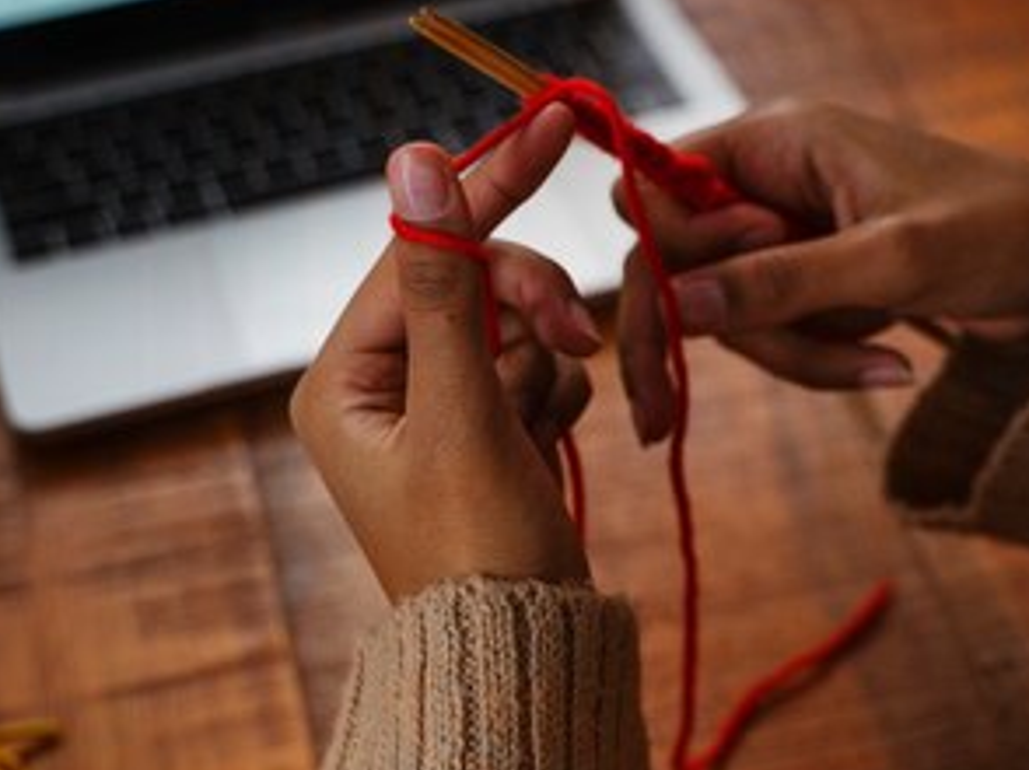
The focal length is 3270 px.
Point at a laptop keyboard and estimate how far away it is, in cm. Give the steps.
Pixel: (281, 127)
Endpoints: (1, 197), (638, 36)
Size in pixels = √((638 - 1)² + (197 - 36)²) = 657 px
Physical size ≈ 24.3 cm
Depth = focal length × physical size / size in pixels = 3270 × 24.3 / 657 = 120.9 cm
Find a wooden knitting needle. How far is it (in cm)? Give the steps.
Pixel: (477, 50)
Endpoints: (414, 15), (540, 89)
Size in pixels = √((540 - 414)² + (89 - 15)²) = 146 px
Physical size ≈ 4.1 cm
Depth = focal length × physical size / size in pixels = 3270 × 4.1 / 146 = 91.8 cm
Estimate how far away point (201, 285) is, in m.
1.150
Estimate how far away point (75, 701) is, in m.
1.045
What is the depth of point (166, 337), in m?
1.134
